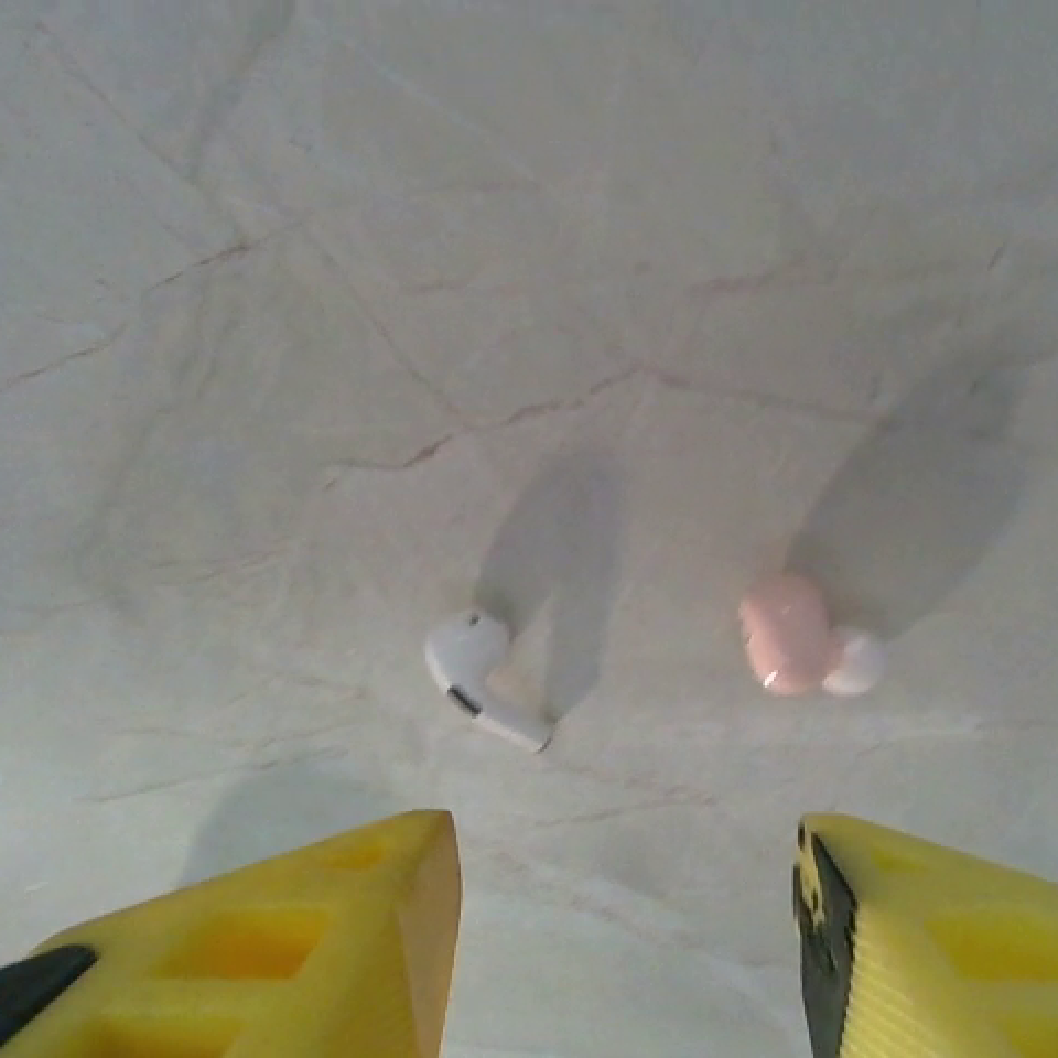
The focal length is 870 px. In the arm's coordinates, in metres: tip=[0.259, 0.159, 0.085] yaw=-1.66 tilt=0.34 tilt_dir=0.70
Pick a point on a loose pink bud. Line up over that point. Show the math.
Loose pink bud: at (796, 640)
Where the gripper would land: (720, 630)
Error right in the picture ≈ 0.015 m
Error up in the picture ≈ 0.001 m
Picture right, in the arm's axes = (cos(yaw), sin(yaw)) = (cos(-1.66), sin(-1.66)) = (-0.089, -0.996)
Picture up, in the arm's axes = (-sin(yaw), cos(yaw)) = (0.996, -0.089)
Move = error right × picture right + error up × picture up = 0.015 × (-0.089, -0.996) + 0.001 × (0.996, -0.089) = (0.000, -0.015) m
New position = tip + move = (0.259, 0.159) + (0.000, -0.015) = (0.259, 0.144) m
Distance to move = √(0.000² + (-0.015)²) = 0.015 m
Lined up before moving (within 0.02 m)? 0.015 < 0.02, so yes
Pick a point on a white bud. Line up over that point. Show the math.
White bud: at (466, 653)
Where the gripper would land: (720, 630)
Error right in the picture ≈ -0.047 m
Error up in the picture ≈ -0.005 m
Picture right, in the arm's axes = (cos(yaw), sin(yaw)) = (cos(-1.66), sin(-1.66)) = (-0.089, -0.996)
Picture up, in the arm's axes = (-sin(yaw), cos(yaw)) = (0.996, -0.089)
Move = error right × picture right + error up × picture up = -0.047 × (-0.089, -0.996) + (-0.005) × (0.996, -0.089) = (-0.001, 0.047) m
New position = tip + move = (0.259, 0.159) + (-0.001, 0.047) = (0.258, 0.206) m
Distance to move = √((-0.001)² + 0.047²) = 0.047 m
Lined up before moving (within 0.02 m)? 0.047 ≥ 0.02, so no
